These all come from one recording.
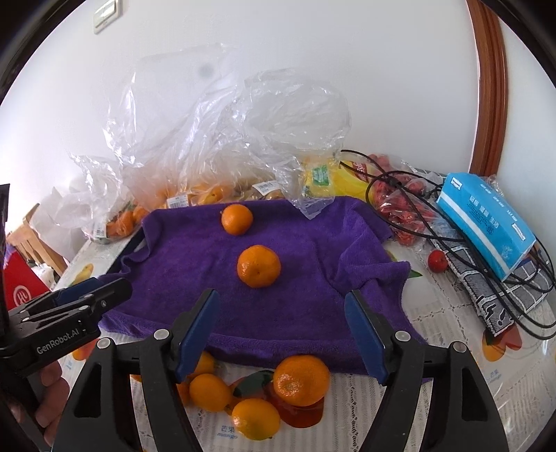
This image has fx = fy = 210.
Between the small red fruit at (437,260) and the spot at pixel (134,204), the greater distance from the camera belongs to the spot at pixel (134,204).
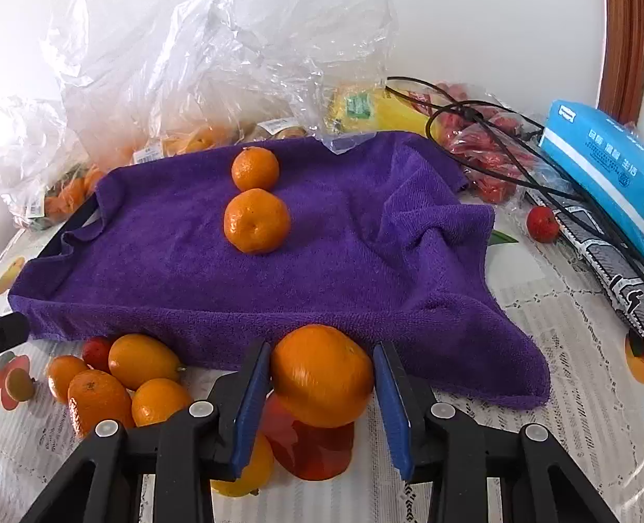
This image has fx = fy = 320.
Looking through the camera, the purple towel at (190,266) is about 0.219 m away.
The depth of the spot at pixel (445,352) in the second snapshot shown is 0.126 m.
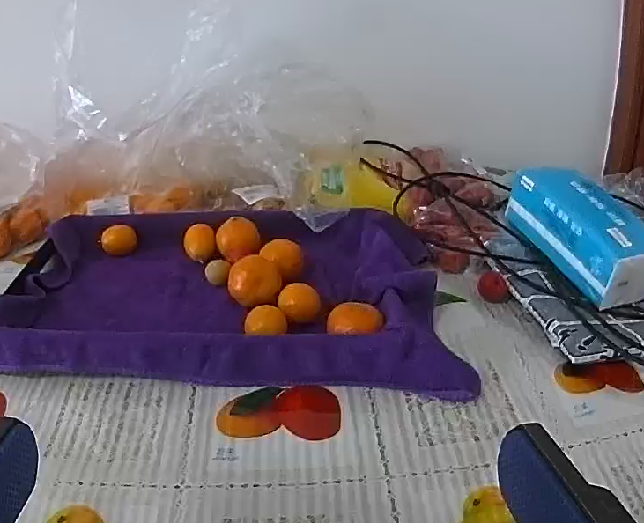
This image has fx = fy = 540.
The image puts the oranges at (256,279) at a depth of 0.435 m.
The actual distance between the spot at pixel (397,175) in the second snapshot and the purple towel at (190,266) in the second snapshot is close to 0.165 m.
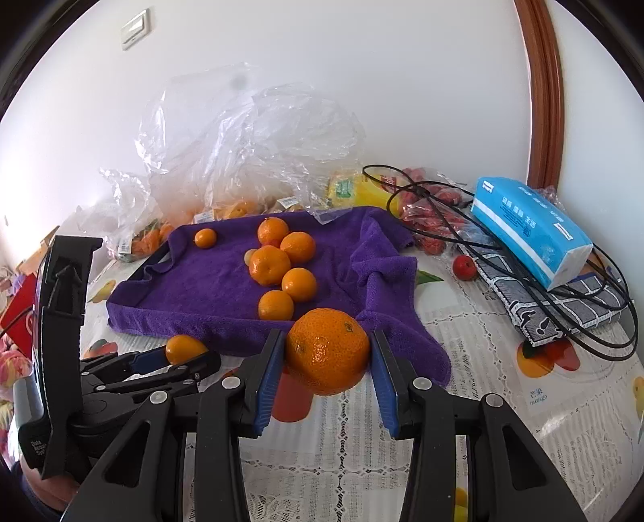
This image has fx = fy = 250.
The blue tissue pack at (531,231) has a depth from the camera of 0.188 m.
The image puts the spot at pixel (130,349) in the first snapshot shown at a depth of 0.062 m.
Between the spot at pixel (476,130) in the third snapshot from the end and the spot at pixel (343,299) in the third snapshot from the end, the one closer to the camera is the spot at pixel (343,299) in the third snapshot from the end.
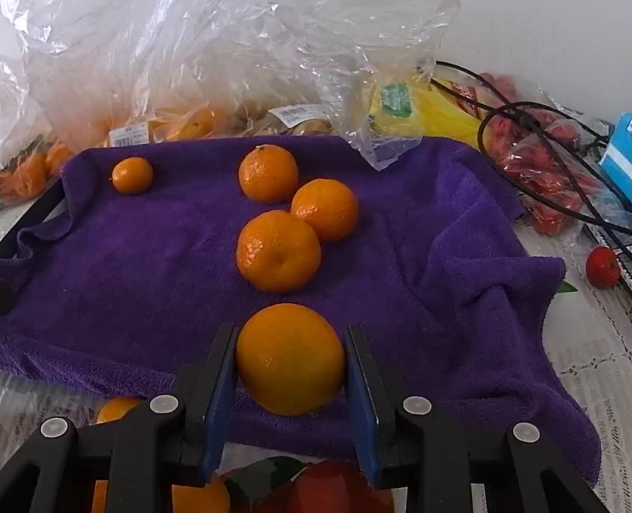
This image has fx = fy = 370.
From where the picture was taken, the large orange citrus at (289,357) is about 0.099 m away.
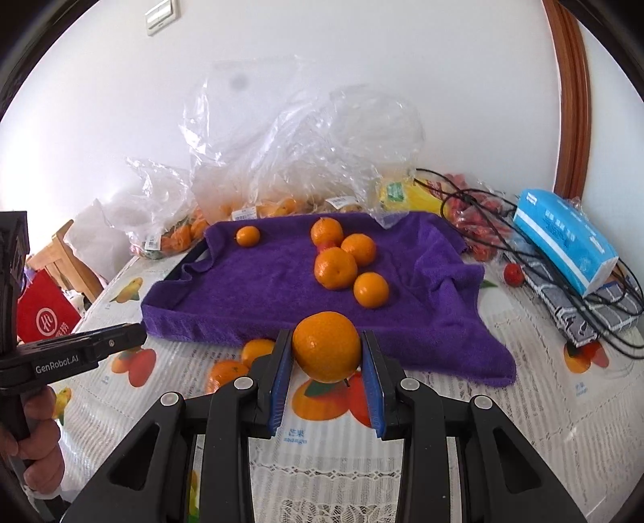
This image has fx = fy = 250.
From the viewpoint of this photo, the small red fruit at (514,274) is 0.221 m away.
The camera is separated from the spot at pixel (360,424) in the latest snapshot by 0.152 m.
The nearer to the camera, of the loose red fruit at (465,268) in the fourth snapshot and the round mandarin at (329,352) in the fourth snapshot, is the round mandarin.
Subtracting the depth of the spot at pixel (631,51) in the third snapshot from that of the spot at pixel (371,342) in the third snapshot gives -0.217 m.
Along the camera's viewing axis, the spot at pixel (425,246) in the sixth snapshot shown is 0.263 m out.
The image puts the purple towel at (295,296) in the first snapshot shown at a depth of 0.208 m.
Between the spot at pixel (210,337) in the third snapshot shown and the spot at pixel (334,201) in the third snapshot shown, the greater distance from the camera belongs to the spot at pixel (334,201) in the third snapshot shown.
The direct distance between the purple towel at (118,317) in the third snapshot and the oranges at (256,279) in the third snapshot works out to 0.125 m.
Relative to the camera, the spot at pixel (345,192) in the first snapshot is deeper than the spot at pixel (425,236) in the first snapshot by 0.083 m.
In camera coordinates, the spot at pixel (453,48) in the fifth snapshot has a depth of 0.329 m.
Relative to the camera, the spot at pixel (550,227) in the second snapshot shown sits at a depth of 0.191 m.
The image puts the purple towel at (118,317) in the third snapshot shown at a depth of 0.438 m.
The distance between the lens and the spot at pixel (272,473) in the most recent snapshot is 0.125 m.
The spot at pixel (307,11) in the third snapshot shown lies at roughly 0.568 m from the camera.
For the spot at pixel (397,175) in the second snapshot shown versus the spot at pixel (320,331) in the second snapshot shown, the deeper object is the spot at pixel (397,175) in the second snapshot shown.
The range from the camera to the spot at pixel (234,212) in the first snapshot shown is 0.281 m.
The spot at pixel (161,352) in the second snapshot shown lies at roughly 0.145 m from the camera.
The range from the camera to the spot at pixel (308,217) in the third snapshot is 0.487 m.
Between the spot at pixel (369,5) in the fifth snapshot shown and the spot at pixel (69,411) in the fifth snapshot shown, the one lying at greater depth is the spot at pixel (369,5) in the fifth snapshot shown.
